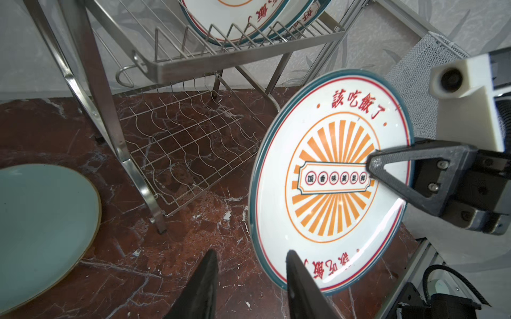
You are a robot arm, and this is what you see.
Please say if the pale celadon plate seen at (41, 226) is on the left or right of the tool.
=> left
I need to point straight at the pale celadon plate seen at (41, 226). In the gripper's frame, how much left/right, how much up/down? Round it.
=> left by 33 centimeters, then down by 13 centimeters
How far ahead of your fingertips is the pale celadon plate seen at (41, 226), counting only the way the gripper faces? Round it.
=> 15 centimeters
